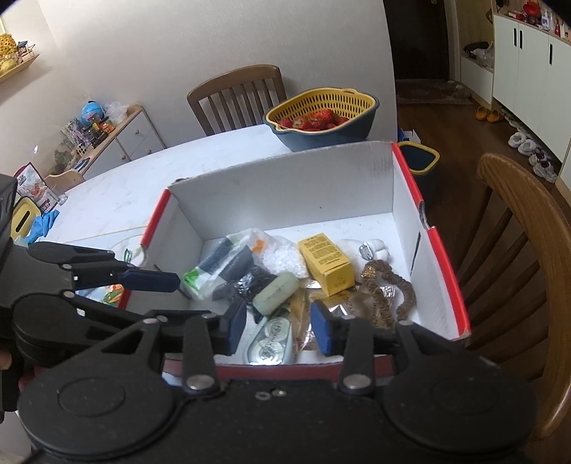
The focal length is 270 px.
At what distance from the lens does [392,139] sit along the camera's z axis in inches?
50.51

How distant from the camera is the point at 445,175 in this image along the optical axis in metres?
1.34

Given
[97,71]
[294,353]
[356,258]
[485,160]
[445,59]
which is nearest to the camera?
[294,353]

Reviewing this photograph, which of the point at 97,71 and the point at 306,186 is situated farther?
the point at 97,71

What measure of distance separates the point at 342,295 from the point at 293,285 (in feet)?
0.17

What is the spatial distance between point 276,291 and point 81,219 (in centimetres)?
67.9

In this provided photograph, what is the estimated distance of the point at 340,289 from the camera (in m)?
0.25

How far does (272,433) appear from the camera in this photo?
0.04 metres

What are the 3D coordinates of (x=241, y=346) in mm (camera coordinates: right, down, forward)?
(-42, 111, 271)

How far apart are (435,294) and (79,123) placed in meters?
1.67

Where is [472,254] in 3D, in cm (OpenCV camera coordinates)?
(84.9, 4.6, 95.0)

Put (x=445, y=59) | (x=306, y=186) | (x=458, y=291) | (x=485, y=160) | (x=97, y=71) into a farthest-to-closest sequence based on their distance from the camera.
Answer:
(x=445, y=59)
(x=97, y=71)
(x=485, y=160)
(x=306, y=186)
(x=458, y=291)

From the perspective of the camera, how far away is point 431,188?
43.64 inches

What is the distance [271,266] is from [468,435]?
26.5cm

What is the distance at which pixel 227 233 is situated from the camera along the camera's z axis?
1.234 ft

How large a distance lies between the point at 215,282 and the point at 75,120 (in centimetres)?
148.7

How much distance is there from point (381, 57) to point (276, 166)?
3.656 feet

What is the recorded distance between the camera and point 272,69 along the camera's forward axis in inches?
37.46

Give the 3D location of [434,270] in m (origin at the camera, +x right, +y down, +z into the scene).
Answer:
(0.116, 0.020, 0.176)

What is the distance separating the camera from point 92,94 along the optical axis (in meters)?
1.07

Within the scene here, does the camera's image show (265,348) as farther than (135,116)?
No

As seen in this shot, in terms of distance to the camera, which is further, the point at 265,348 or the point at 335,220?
the point at 335,220

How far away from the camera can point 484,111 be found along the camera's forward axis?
1.59 m
